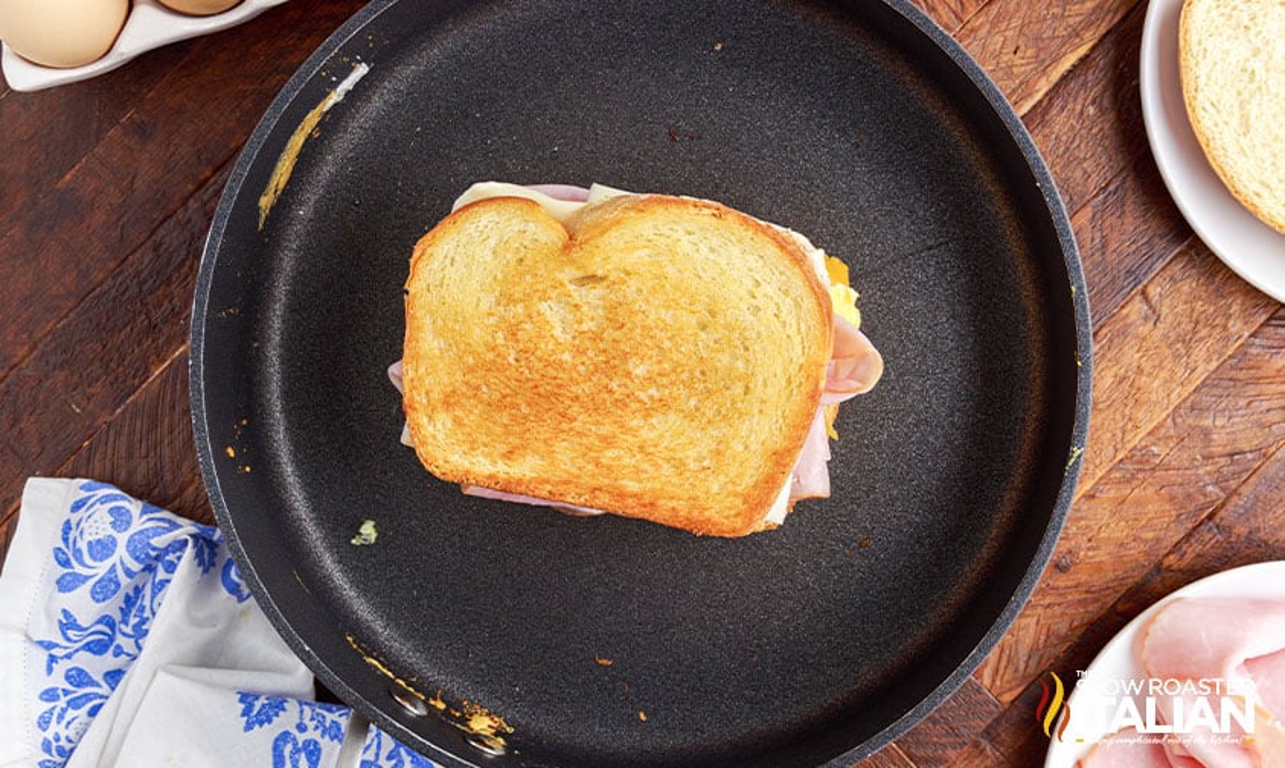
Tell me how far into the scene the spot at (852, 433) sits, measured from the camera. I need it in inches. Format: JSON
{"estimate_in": 14.3}
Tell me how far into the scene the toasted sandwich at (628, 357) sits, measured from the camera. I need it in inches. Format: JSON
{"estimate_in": 13.1}
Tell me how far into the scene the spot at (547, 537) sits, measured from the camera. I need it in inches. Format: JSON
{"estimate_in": 14.6}
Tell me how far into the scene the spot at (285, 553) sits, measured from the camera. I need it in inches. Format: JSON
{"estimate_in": 14.7}
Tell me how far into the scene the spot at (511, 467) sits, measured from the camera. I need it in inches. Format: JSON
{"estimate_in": 13.7}
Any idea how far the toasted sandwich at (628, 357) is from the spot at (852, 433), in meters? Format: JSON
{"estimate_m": 0.083}
